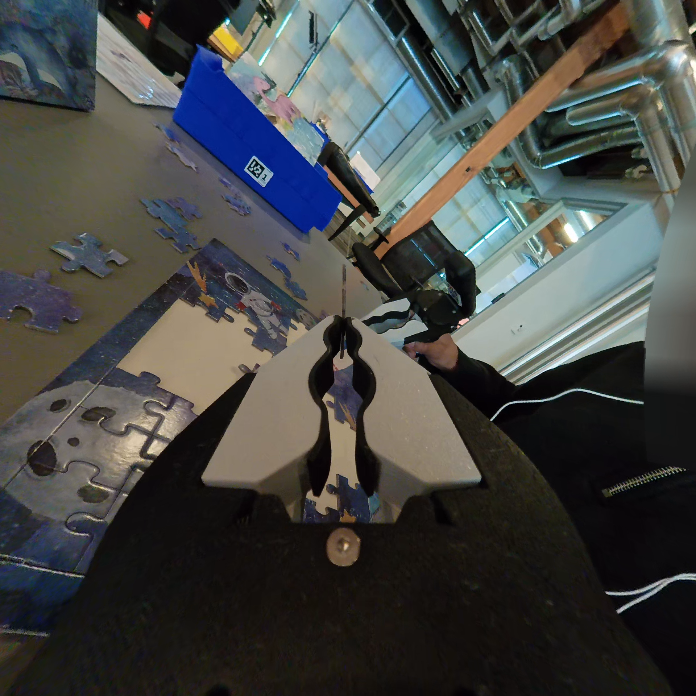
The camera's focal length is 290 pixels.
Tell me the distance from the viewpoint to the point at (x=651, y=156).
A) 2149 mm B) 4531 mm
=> A)
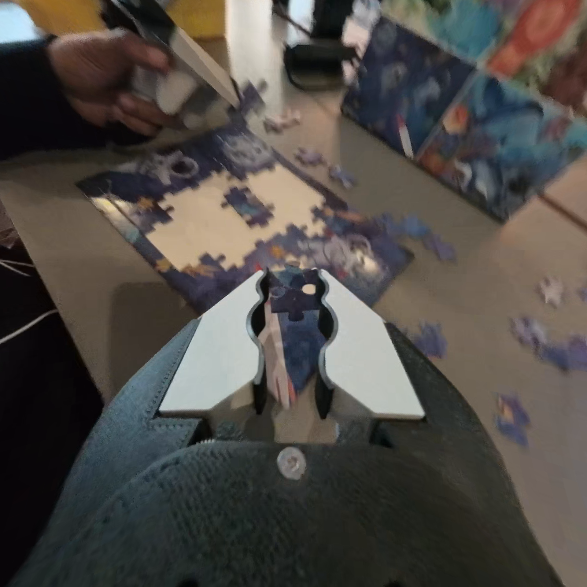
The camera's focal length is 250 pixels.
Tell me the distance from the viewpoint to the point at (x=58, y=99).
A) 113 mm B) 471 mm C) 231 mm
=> C)
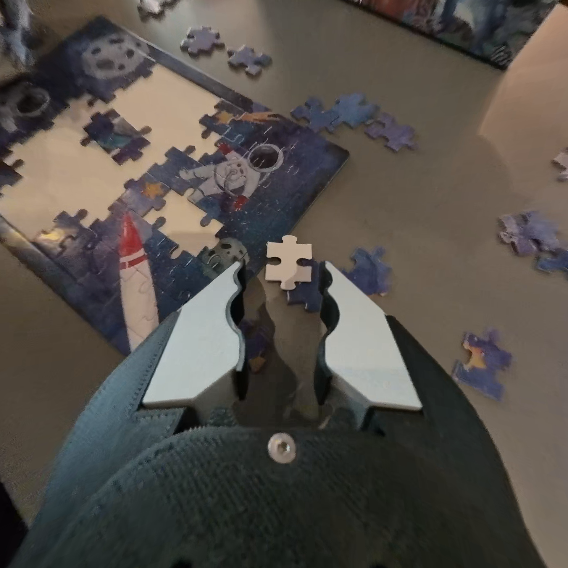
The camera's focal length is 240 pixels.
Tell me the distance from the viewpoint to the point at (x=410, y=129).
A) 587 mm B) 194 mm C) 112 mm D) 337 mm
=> B)
